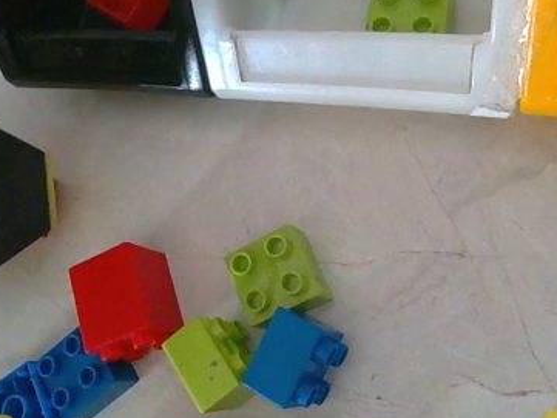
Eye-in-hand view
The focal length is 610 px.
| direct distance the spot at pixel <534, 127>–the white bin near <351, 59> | 77 mm |
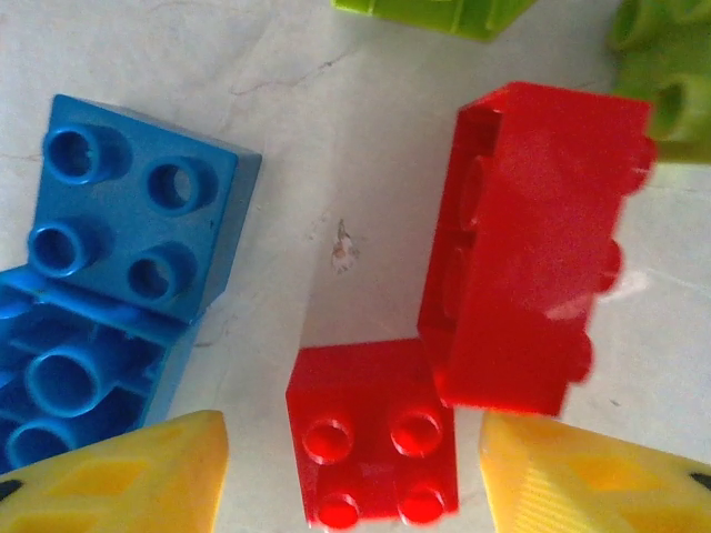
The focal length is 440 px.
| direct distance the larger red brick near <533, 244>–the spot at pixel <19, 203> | 103 mm |
